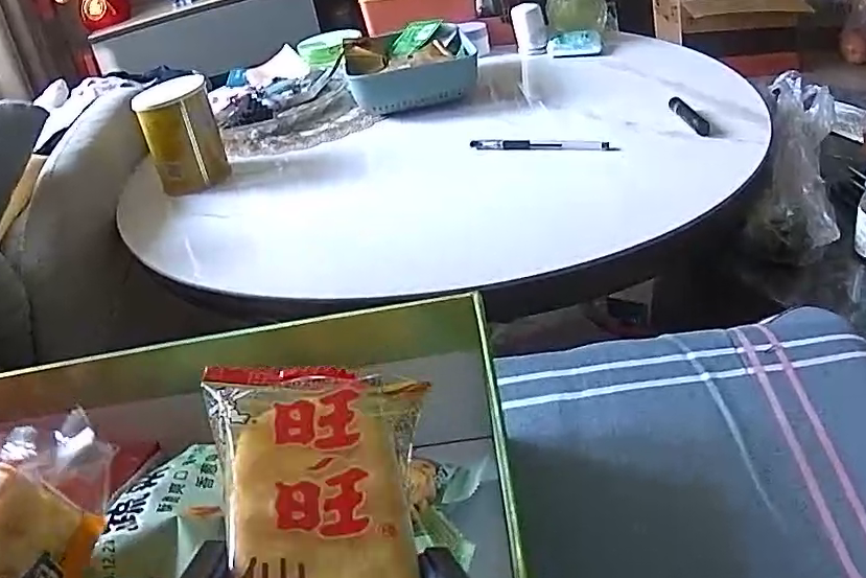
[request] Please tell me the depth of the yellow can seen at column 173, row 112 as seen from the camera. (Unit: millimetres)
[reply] 799
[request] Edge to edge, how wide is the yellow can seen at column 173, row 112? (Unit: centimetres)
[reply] 8.0
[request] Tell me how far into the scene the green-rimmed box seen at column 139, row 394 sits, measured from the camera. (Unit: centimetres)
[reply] 30.0
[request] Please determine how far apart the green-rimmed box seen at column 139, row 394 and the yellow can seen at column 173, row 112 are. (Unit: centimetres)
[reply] 58.6
